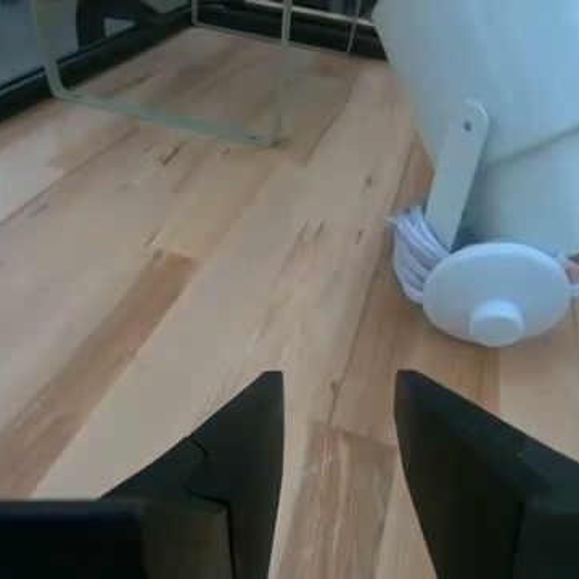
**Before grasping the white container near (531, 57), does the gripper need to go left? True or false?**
False.

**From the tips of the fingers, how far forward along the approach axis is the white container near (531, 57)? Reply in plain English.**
Roughly 0.147 m.

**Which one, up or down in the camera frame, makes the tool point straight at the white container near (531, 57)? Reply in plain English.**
Up, in the camera frame.

